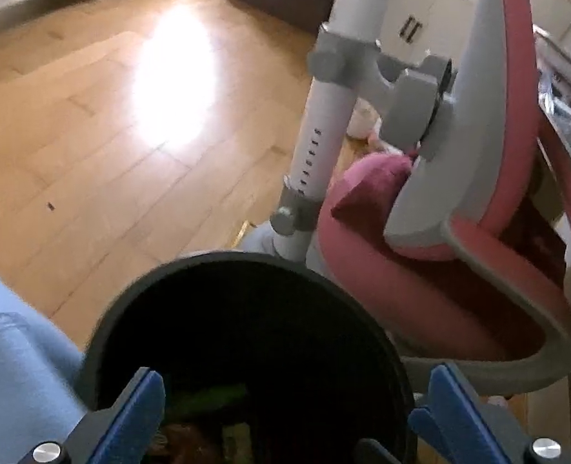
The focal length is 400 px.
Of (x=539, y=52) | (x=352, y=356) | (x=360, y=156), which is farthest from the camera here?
(x=360, y=156)

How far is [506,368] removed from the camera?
0.393 m

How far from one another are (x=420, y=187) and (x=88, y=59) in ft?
4.401

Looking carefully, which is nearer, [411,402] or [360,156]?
[411,402]

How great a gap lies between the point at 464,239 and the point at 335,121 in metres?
0.327

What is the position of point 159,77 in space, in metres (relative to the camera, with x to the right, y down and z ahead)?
(-0.462, -0.573, 1.340)

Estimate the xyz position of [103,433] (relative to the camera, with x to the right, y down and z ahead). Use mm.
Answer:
(-43, 46, 77)

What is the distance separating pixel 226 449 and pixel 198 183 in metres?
0.751

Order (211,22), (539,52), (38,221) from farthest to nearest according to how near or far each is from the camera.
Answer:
(211,22) > (38,221) > (539,52)

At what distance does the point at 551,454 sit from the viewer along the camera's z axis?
6.2 cm

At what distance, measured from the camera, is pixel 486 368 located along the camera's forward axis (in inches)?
16.00

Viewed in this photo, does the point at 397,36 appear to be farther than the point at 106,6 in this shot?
Yes

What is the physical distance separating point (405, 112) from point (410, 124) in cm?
1.5

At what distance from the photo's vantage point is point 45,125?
38.52 inches

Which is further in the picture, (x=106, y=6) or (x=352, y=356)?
(x=106, y=6)

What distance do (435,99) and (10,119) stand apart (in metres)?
1.127

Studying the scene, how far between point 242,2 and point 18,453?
2.683 meters

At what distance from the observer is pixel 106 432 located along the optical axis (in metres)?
0.078

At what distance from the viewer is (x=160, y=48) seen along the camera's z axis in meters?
1.491

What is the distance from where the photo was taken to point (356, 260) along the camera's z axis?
0.521 meters

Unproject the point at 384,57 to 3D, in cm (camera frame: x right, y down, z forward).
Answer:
(13.7, -24.9, 51.1)

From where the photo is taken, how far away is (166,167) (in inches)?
41.83

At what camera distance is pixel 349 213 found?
53.8cm
